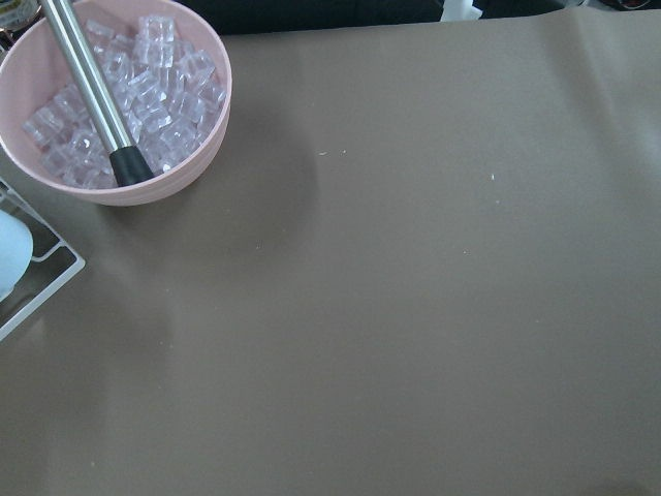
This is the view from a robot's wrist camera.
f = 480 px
viewer distance to the surface at <221, 454> (mm) = 406
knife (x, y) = No knife visible.
